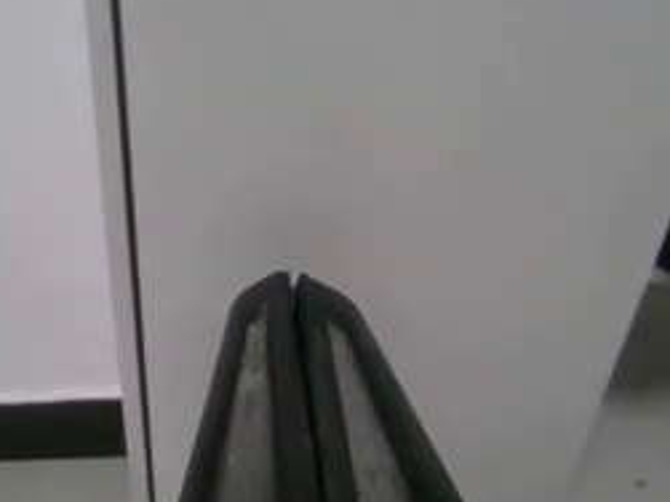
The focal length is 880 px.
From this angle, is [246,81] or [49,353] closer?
[246,81]

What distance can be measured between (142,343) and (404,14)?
183mm

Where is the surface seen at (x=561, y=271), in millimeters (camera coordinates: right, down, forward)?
(106, 11, 434)

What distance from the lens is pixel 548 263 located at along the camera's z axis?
1.407 feet

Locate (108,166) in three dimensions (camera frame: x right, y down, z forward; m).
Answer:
(-0.090, -0.033, 0.347)

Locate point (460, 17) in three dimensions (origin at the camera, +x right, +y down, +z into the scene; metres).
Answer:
(0.045, -0.086, 0.348)

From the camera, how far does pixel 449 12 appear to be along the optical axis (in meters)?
0.346

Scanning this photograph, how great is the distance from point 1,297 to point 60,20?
244mm

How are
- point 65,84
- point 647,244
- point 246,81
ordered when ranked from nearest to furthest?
point 246,81 → point 647,244 → point 65,84

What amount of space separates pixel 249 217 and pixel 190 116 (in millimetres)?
54

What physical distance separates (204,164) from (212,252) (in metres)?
0.043

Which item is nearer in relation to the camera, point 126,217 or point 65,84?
point 126,217

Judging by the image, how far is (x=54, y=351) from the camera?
2.474 ft

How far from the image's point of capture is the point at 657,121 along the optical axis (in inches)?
15.57

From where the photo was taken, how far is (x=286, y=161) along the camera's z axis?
0.367 meters

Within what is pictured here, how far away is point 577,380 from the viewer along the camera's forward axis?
48.2cm

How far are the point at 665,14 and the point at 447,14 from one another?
0.087 metres

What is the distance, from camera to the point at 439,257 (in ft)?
1.358

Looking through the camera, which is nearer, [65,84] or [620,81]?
[620,81]

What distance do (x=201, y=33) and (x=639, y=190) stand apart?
0.209m

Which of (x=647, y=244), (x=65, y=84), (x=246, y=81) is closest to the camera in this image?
(x=246, y=81)

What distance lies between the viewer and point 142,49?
326mm

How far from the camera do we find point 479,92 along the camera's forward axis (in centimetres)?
36.8
